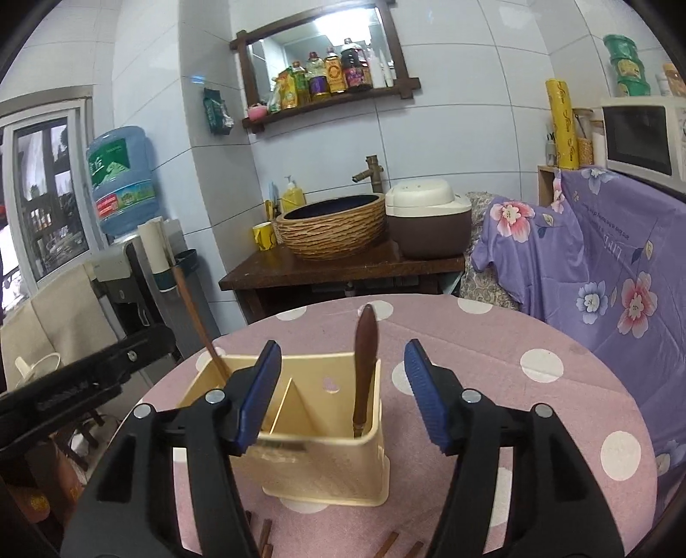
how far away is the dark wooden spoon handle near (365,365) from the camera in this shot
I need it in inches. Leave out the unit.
6.3
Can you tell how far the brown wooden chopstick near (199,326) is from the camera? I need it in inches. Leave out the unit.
7.6
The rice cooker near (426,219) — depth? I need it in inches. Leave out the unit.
23.4
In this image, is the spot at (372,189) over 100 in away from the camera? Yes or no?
No.
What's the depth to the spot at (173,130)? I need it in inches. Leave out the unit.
27.2
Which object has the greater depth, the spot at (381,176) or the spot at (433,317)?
spot at (381,176)
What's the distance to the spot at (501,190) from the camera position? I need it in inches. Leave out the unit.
37.0
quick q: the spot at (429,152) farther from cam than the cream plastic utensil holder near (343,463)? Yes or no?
Yes.
